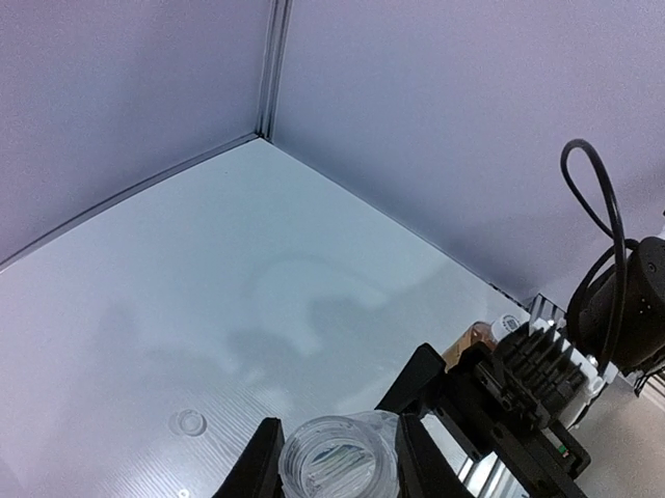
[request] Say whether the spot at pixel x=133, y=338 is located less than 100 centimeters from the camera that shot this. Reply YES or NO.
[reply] YES
